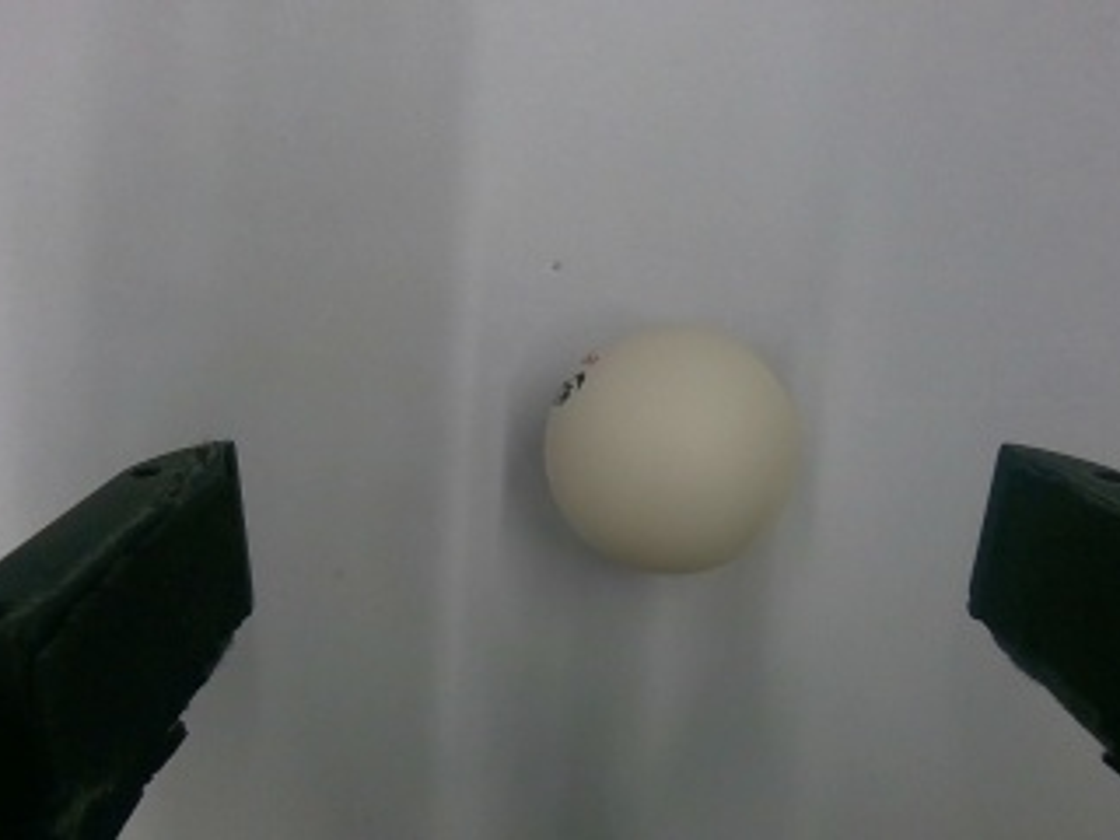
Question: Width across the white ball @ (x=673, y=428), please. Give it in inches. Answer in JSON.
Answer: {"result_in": 1.5}

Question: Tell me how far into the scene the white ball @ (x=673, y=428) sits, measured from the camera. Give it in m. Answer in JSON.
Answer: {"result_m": 0.112}

